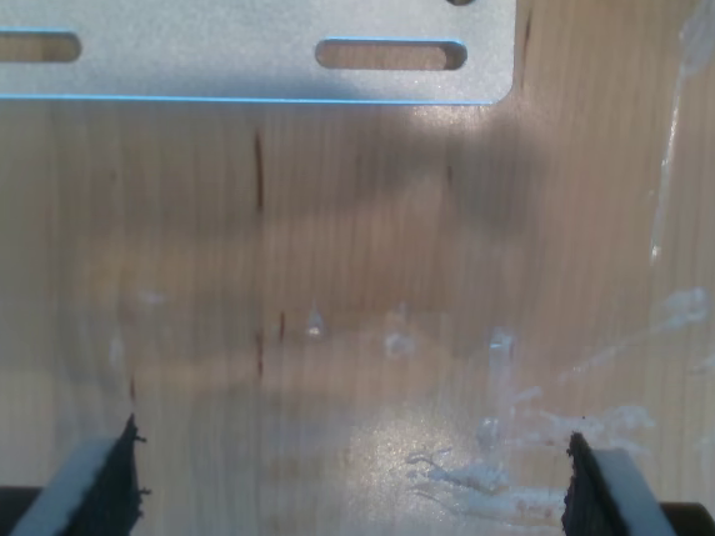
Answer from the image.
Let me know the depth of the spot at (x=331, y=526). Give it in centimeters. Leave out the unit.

17.4

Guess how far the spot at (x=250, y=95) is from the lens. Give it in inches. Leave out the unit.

5.7

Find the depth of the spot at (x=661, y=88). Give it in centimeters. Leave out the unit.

15.9

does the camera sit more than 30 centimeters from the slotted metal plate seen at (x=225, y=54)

No.

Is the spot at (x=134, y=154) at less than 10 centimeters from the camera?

No.

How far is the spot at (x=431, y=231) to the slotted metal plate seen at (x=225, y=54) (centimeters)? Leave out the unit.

5.5

